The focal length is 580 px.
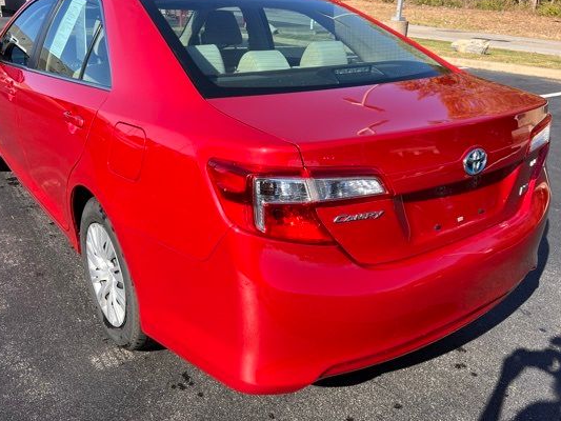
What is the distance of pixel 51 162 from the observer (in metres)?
3.07

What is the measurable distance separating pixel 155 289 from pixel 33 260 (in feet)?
5.75

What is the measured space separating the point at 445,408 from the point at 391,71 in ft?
4.98

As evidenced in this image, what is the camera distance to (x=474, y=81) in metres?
2.76

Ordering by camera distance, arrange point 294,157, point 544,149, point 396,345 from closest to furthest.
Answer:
1. point 294,157
2. point 396,345
3. point 544,149

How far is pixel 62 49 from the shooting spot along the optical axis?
3113mm

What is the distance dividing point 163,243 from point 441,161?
40.0 inches

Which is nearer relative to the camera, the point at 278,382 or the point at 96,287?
the point at 278,382

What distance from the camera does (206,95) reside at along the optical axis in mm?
2133

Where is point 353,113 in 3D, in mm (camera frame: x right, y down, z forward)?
(258, -347, 2073)

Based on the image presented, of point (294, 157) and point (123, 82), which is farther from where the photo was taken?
point (123, 82)

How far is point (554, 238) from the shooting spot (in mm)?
4167

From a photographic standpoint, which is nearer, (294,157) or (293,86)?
(294,157)

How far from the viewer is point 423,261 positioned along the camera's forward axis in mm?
2058

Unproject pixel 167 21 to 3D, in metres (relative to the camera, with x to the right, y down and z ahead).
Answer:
(-0.50, -0.84, 2.54)

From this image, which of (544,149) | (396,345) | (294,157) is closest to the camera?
(294,157)

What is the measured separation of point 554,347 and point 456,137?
57.5 inches

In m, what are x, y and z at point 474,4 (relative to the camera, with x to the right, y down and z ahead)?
(13.68, -14.55, 41.42)

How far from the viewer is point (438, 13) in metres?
35.4

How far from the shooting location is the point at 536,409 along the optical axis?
2466mm

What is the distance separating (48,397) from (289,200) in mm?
1454

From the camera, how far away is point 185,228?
1.96m

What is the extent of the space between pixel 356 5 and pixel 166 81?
136 ft
